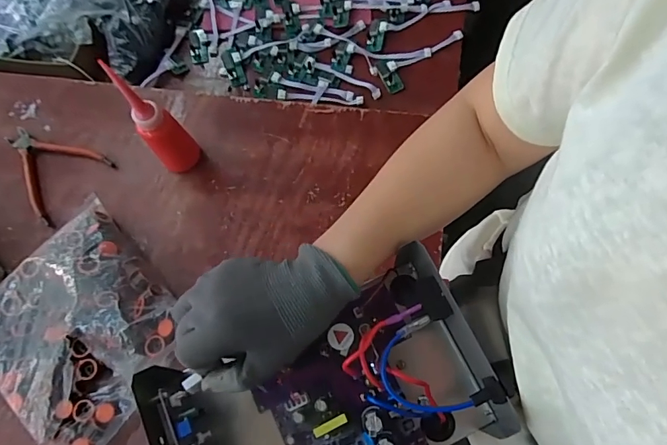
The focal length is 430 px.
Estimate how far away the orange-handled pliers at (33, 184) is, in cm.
55.9
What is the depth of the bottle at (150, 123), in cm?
48.9
